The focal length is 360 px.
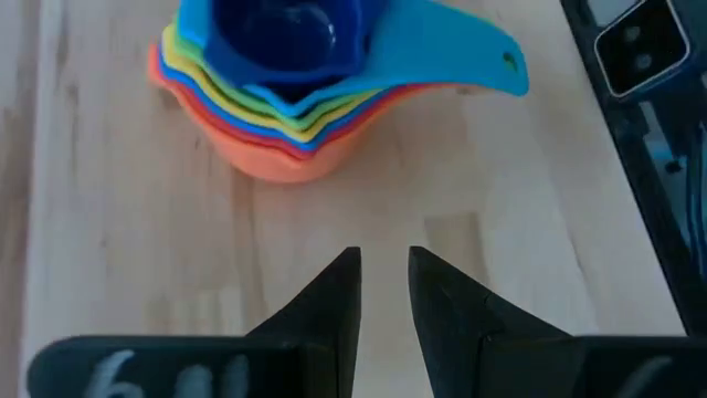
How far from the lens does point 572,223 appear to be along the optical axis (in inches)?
7.90

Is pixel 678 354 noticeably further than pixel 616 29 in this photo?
No

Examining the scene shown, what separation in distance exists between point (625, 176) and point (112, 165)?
28.5 centimetres

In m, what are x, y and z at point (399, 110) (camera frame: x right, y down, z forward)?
(0.025, -0.052, 0.204)

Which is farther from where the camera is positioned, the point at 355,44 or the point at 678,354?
the point at 355,44

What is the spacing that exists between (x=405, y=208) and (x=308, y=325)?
133 mm

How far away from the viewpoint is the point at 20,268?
154 mm

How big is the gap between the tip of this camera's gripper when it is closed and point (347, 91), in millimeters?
59

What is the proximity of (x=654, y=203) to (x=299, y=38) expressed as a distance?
0.223m

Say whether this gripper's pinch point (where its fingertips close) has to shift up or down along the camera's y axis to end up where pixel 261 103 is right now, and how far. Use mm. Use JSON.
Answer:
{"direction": "up", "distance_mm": 52}

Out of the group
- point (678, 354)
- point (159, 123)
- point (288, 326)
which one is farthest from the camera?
point (159, 123)

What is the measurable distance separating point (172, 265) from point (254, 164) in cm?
6.3

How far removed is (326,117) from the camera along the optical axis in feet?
0.407

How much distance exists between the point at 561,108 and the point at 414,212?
0.397 feet

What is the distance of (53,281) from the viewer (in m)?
0.155

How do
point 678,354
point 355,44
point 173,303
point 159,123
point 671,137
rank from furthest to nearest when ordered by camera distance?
1. point 671,137
2. point 159,123
3. point 173,303
4. point 355,44
5. point 678,354

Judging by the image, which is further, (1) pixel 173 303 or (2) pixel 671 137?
(2) pixel 671 137

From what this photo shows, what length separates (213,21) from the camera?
0.122 meters

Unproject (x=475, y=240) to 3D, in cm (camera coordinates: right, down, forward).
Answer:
(6.3, 2.0, 18.9)

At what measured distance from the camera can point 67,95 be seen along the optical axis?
0.582 feet

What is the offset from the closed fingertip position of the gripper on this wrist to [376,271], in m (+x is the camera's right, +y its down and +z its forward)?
(0.000, 0.015, 0.067)

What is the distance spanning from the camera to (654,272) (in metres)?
0.200

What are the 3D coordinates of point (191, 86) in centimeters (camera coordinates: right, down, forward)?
(-5.7, -4.0, 12.3)

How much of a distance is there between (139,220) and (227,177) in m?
0.044

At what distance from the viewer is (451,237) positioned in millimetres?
188

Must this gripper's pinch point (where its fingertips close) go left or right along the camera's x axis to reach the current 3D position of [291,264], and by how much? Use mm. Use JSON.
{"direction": "left", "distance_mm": 41}

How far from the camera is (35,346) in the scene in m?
0.147
